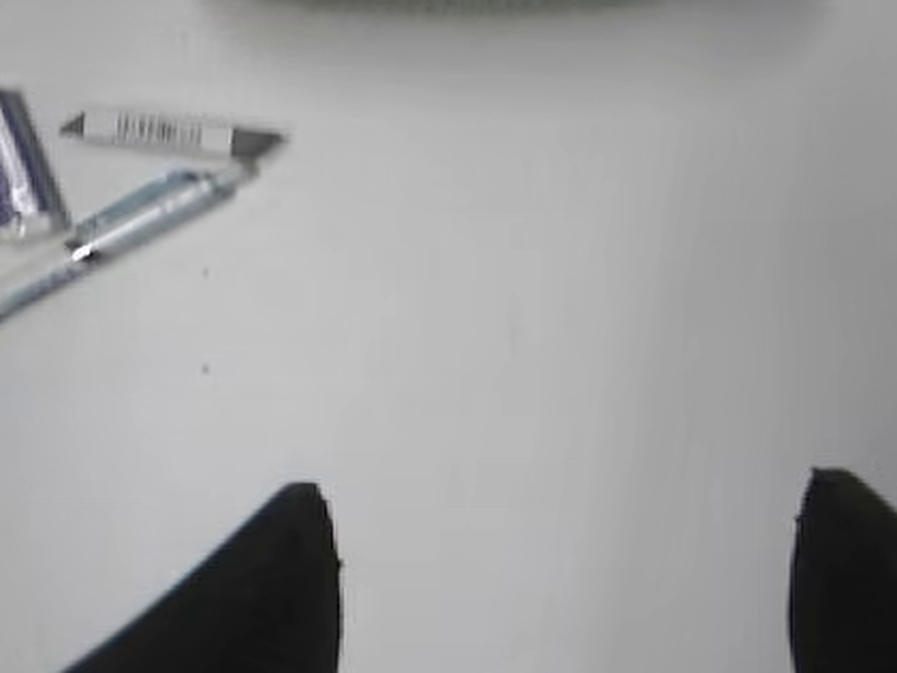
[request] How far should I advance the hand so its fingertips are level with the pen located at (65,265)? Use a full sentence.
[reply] Moving straight along its axis, the tool tip reaches the level of the pen located at (65,265) after 22.4 cm.
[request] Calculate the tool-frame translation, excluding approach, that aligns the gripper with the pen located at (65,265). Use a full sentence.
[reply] The sideways and vertical offset from the gripper's axis to the pen located at (65,265) is 15.8 cm to the left and 4.5 cm down.
